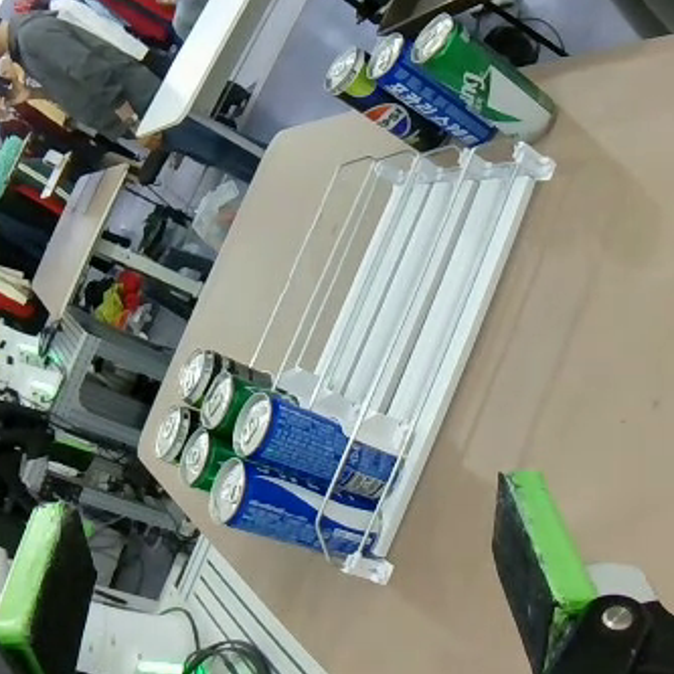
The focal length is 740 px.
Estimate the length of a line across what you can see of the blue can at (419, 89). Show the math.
Actual size ≈ 13.7 cm
Edge pixels: (375, 45), (475, 145)
Apparent size = √((475 - 375)² + (145 - 45)²) = 141 px
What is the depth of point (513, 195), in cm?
61.4
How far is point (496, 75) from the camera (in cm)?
58.4
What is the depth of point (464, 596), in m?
0.489
